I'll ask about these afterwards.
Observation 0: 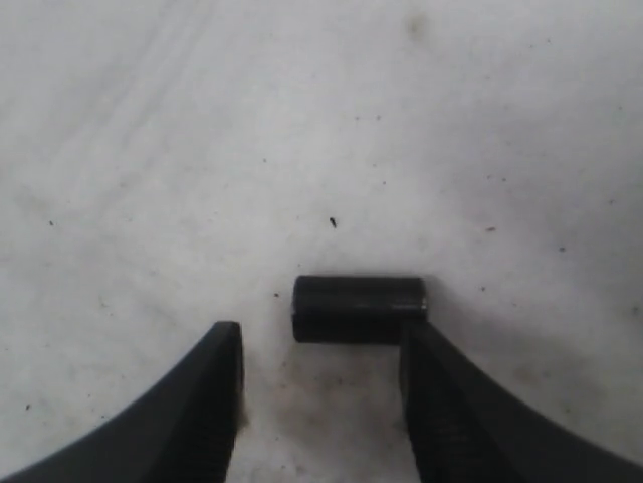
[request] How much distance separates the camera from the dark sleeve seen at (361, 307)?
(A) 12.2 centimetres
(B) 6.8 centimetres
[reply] A
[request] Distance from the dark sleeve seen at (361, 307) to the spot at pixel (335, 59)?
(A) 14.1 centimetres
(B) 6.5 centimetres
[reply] B
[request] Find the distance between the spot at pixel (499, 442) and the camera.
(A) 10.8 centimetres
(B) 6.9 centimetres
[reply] B
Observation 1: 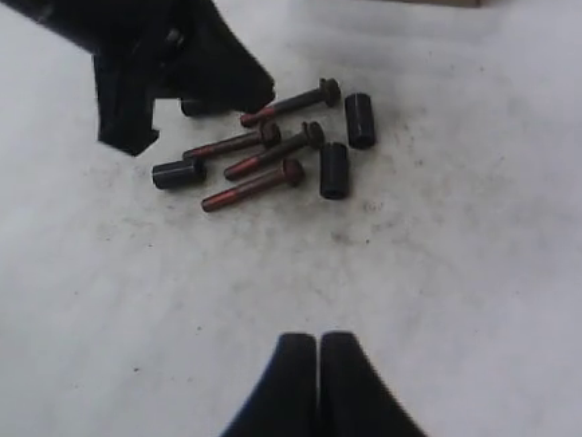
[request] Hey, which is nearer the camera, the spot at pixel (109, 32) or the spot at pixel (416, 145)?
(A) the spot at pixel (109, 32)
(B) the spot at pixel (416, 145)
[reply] A
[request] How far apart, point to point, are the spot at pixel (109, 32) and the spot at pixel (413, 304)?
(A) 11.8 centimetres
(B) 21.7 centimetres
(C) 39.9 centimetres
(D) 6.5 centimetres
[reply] B
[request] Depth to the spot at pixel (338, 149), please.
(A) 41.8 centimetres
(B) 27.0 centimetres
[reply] A
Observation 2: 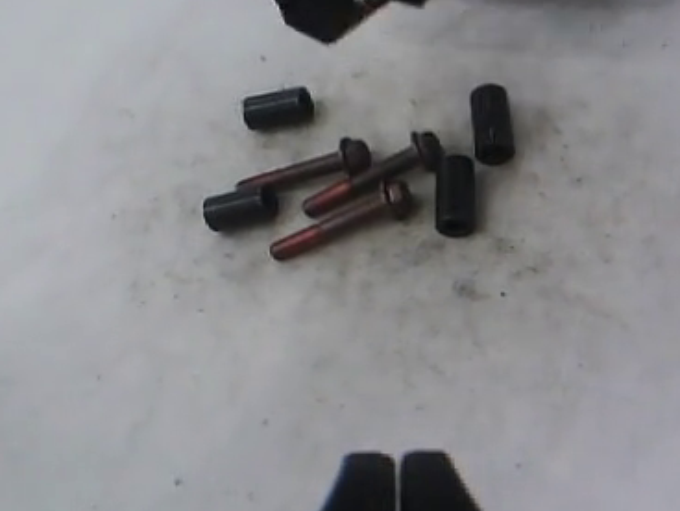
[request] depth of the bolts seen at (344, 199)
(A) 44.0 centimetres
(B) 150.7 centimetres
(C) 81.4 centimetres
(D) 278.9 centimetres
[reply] A
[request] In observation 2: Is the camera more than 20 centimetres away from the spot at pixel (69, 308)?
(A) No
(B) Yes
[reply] B
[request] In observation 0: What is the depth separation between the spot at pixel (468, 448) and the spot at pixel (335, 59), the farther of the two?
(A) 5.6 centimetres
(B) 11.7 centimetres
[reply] A
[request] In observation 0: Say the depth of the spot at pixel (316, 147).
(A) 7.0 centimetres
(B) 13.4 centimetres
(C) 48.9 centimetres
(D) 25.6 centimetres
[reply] B
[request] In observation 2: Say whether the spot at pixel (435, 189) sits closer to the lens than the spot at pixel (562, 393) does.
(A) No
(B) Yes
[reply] A
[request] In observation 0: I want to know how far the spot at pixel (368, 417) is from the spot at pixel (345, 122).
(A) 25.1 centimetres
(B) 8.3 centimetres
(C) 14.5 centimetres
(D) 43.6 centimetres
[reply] B
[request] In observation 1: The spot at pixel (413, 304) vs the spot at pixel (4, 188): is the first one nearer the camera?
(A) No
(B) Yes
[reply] B
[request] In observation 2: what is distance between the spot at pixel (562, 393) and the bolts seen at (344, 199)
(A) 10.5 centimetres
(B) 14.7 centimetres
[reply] B
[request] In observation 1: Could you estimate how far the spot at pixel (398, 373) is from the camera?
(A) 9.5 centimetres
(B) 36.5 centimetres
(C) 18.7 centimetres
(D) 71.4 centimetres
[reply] B
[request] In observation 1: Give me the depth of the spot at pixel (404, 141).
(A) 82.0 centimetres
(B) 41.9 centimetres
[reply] B
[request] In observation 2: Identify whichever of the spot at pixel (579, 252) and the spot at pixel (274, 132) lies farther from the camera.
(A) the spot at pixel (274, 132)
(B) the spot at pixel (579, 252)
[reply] A
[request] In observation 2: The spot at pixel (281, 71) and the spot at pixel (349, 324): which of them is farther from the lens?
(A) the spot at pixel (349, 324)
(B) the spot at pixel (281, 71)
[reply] B
